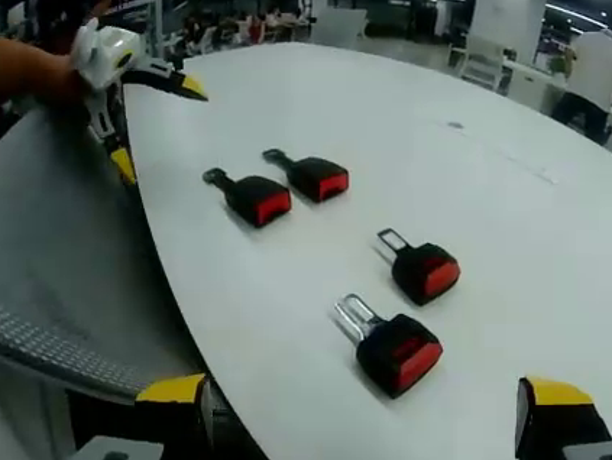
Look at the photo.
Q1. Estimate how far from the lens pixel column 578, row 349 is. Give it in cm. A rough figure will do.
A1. It's 20 cm away.

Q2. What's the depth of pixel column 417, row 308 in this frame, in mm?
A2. It's roughly 253 mm from the lens.

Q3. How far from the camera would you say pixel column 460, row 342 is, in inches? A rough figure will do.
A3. Pixel column 460, row 342 sits about 9 in away.

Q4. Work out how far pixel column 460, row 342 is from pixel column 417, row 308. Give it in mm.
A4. Roughly 50 mm in a straight line.

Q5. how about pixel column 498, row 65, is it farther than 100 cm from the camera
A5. Yes

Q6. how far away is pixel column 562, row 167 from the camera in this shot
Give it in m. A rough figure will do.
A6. Approximately 0.55 m.

